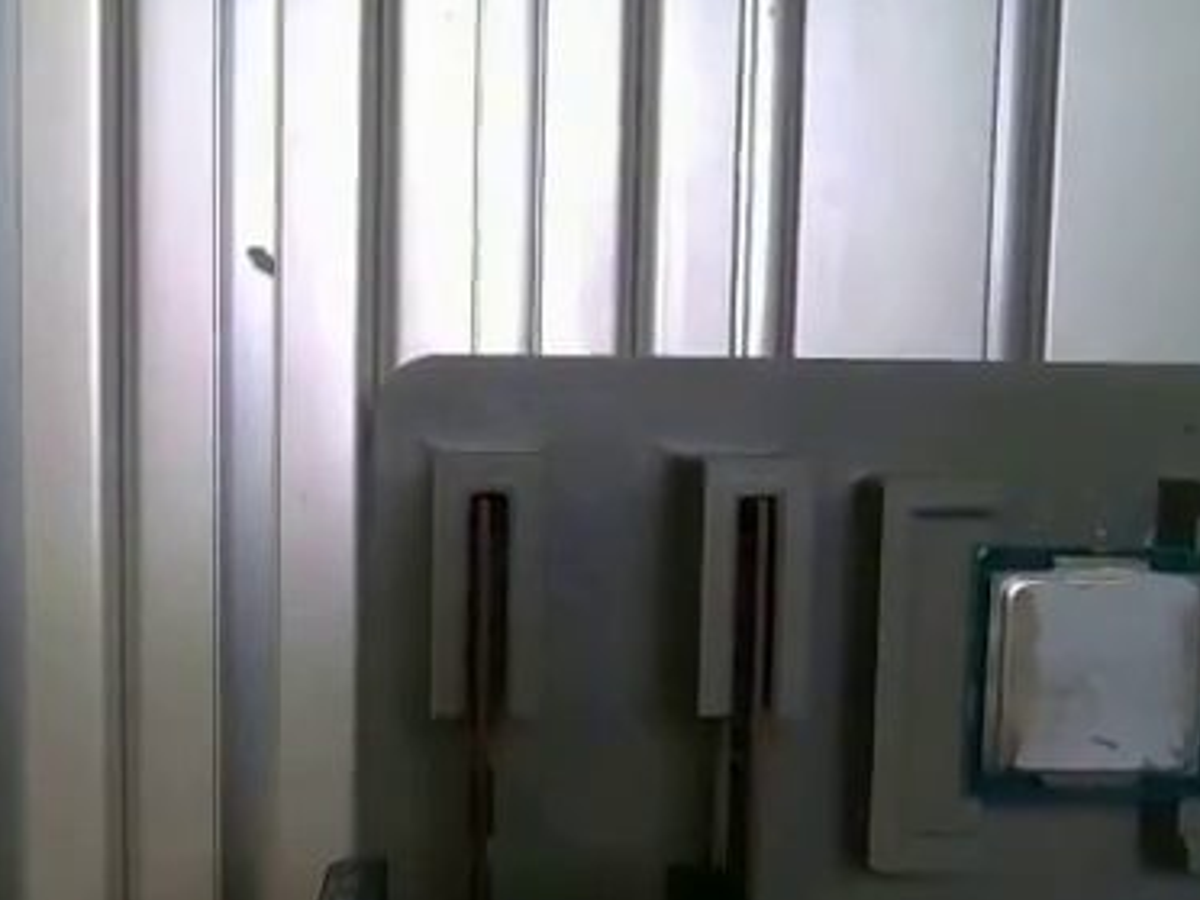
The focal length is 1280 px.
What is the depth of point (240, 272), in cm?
19.7
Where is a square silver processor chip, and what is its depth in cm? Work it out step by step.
Position in the image: (1098, 643)
Endpoints: (1089, 781), (1104, 559)
Apparent size = √((1104 - 1089)² + (781 - 559)²) = 223 px
Actual size ≈ 3.3 cm
Depth = focal length × actual size / apparent size = 1280 × 3.3 / 223 = 18.9 cm
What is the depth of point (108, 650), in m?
0.20
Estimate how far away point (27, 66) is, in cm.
19.4
